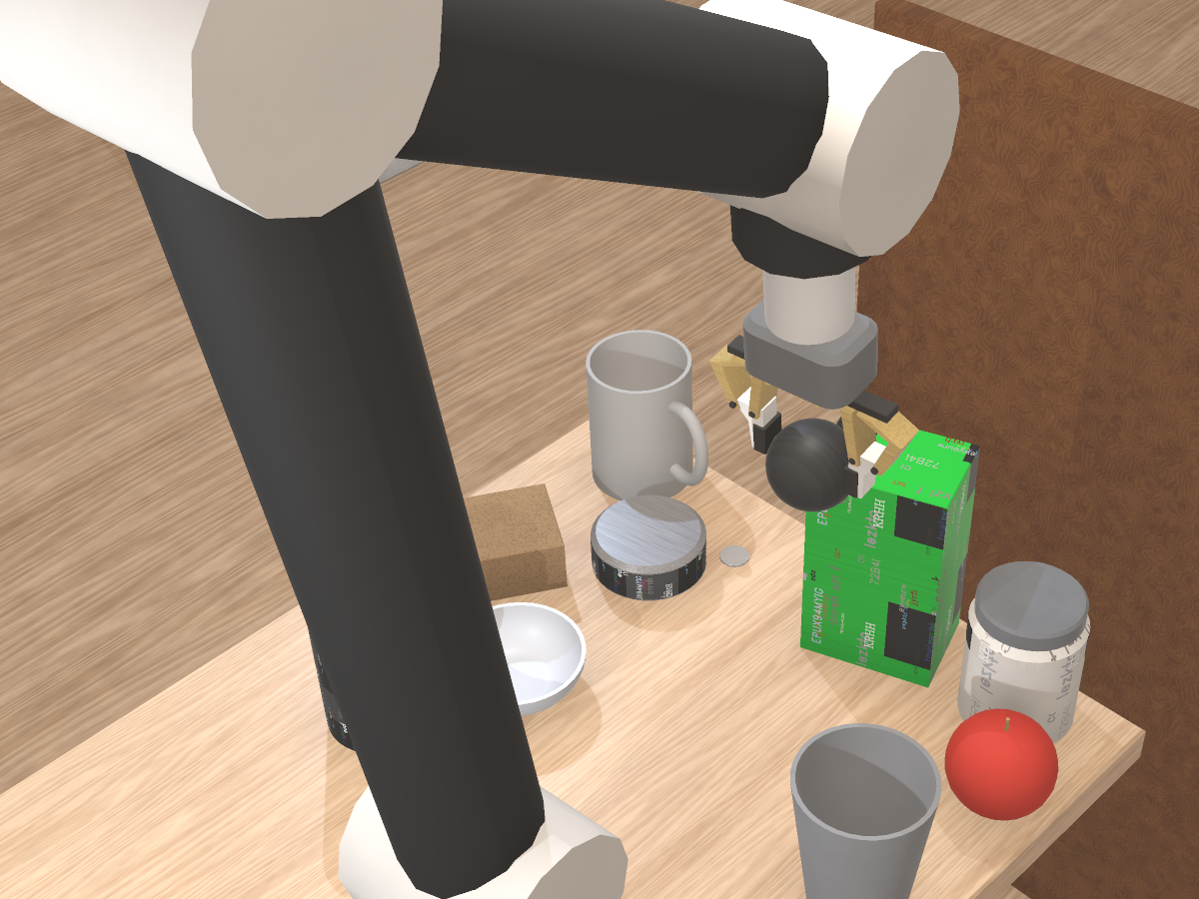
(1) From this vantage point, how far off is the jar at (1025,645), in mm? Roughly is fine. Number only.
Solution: 1125
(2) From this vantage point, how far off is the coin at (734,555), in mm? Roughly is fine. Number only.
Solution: 1341
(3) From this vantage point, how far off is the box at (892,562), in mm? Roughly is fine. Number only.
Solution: 1178
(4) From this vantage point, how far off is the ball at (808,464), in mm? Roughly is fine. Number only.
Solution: 1064
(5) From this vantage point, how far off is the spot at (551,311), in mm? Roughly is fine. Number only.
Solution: 2869
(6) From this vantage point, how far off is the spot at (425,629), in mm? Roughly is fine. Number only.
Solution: 773
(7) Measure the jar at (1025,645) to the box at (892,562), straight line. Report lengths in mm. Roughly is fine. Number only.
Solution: 104
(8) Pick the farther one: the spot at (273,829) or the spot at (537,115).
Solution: spot at (273,829)
